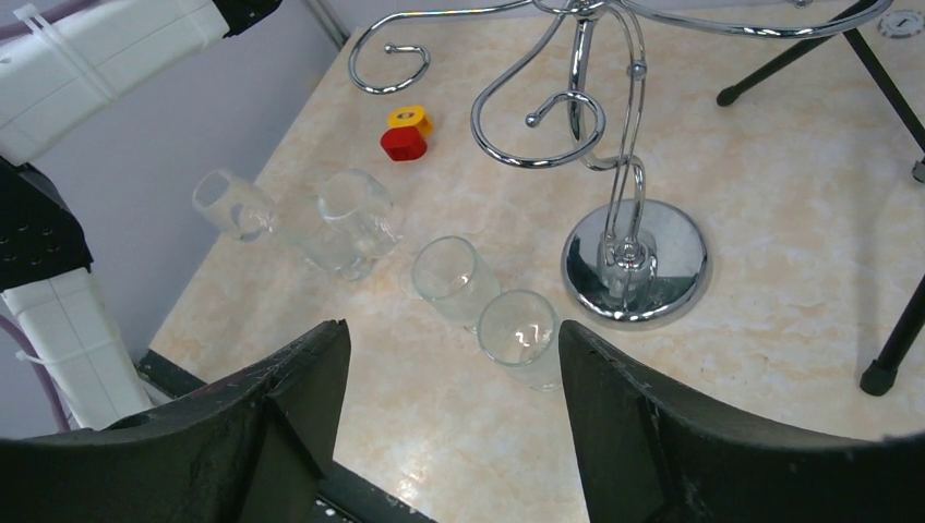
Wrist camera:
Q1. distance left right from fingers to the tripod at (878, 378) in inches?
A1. The left/right displacement of the tripod at (878, 378) relative to the tool tip is 13 inches to the right.

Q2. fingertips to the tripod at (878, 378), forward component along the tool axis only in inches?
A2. The forward distance from the fingertips along the approach axis to the tripod at (878, 378) is 3 inches.

